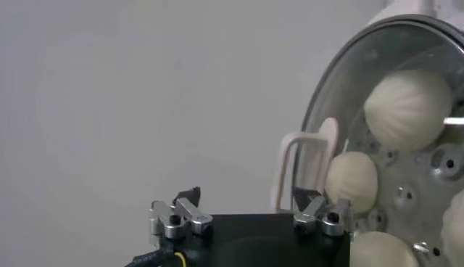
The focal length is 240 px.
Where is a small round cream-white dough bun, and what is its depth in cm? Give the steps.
Pixel: (408, 102)
Opposite edges: (407, 70), (407, 150)
Apparent size = 150 - 70 = 80 px
True size ≈ 7.7 cm
Distance from the camera = focal length · true size / apparent size = 240 · 7.7 / 80 = 23.1 cm
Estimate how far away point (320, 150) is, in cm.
32.9
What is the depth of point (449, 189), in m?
0.200
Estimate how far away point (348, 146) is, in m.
0.335
